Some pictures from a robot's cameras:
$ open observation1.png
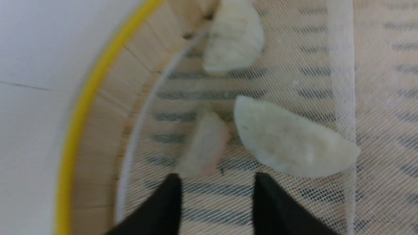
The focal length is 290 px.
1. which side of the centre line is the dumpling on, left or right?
right
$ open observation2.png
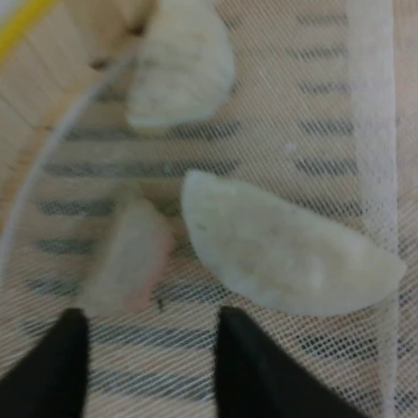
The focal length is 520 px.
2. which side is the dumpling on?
right
